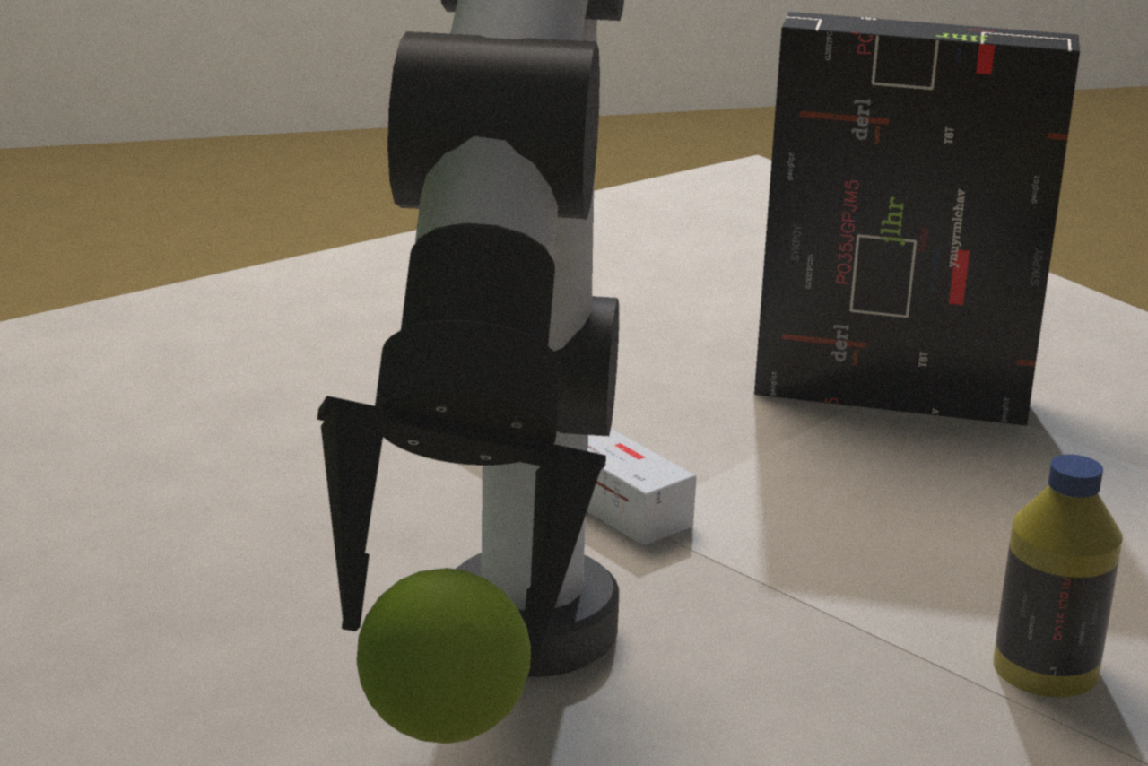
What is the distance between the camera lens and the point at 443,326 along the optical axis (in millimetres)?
827

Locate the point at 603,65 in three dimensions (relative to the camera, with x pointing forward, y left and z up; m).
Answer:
(4.567, -0.069, 0.746)

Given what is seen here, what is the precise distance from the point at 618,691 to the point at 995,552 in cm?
31.5

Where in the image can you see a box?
(912, 213)

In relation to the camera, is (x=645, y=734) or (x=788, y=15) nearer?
(x=645, y=734)

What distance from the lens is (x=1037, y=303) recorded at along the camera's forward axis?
1465 millimetres

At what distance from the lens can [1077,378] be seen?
5.230 ft

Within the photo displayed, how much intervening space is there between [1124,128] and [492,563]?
380.0cm

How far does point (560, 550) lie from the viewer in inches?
32.84

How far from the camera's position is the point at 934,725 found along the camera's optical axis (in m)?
1.138

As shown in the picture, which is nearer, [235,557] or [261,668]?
[261,668]

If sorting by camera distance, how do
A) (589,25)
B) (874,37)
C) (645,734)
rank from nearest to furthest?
(589,25) → (645,734) → (874,37)

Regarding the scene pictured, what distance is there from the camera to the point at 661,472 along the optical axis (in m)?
1.330

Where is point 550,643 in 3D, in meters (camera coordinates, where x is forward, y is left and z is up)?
(1.159, 0.014, -0.155)

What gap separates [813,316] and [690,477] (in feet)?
0.788

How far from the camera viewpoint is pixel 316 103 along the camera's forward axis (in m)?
4.417

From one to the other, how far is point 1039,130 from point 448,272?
0.701 metres

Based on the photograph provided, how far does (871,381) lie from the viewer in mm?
1519
